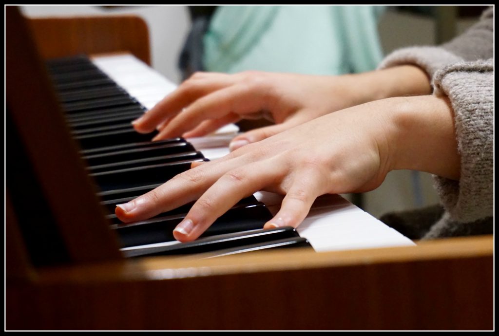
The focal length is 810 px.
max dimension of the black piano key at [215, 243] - 10cm.
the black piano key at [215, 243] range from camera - 49cm.
